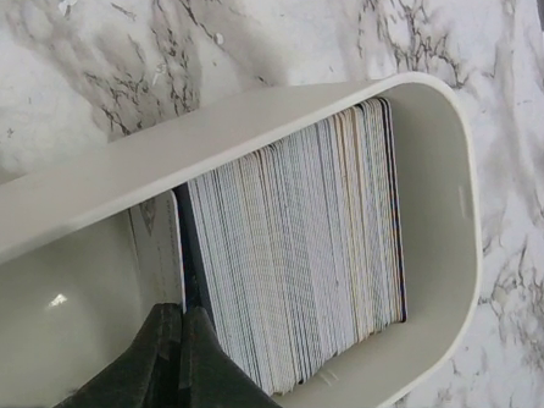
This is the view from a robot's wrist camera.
The along-axis distance from the fingertips to the credit cards at (294, 257) works out to 1 inch.
In this image, the credit cards at (294, 257) sits on the gripper's right.
